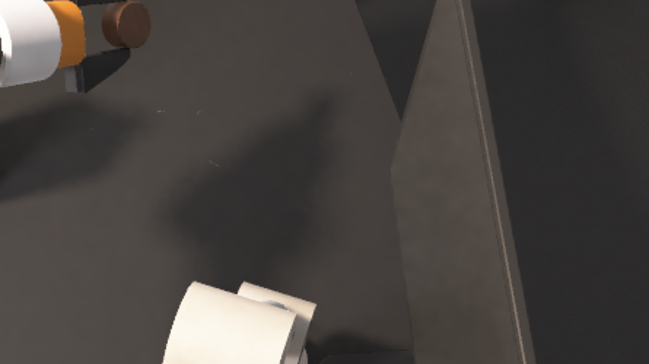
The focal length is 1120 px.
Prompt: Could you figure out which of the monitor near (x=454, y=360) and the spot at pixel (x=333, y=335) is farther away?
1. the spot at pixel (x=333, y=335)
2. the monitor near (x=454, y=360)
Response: 1

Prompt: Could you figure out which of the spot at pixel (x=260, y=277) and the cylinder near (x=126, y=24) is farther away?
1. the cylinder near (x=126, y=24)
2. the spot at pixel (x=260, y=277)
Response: 2

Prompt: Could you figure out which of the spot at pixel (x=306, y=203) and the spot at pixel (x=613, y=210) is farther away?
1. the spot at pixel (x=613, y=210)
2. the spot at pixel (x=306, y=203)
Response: 1

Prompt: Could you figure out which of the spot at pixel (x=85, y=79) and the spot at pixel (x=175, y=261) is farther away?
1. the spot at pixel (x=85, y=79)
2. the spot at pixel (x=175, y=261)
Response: 2

